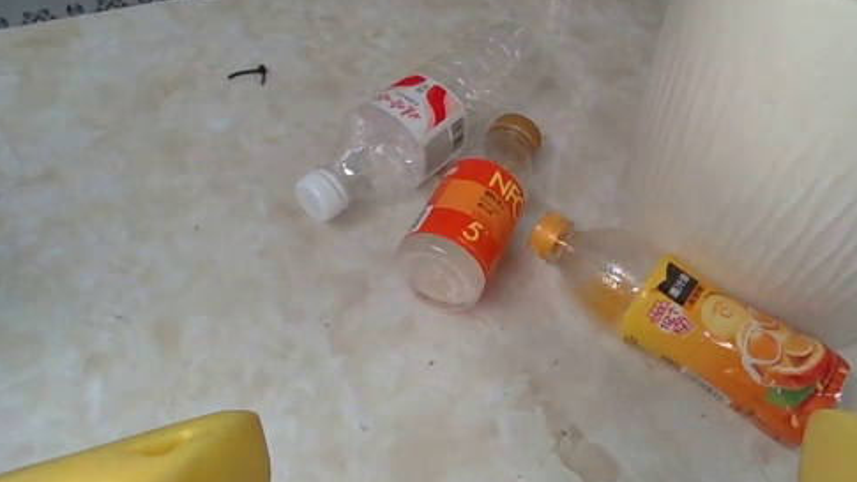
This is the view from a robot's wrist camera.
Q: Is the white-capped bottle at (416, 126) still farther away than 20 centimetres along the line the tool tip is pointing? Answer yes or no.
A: yes
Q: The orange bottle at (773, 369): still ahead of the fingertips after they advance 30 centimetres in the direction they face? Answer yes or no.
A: no
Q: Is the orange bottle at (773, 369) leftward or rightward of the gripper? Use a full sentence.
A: To line up with the orange bottle at (773, 369), the gripper must shift right.
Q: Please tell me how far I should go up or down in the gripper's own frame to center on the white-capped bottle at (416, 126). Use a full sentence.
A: The TCP, moving up or down in gripper coordinates to center on the white-capped bottle at (416, 126), needs to go 9.8 centimetres down.
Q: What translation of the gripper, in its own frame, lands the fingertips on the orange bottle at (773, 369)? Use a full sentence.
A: The fingertips will meet the orange bottle at (773, 369) after a gripper-frame move of 13.6 centimetres right, 19.2 centimetres down and 23.6 centimetres forward.
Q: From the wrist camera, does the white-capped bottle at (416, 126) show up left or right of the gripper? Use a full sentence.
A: From the hand's current position, the white-capped bottle at (416, 126) is to the left.
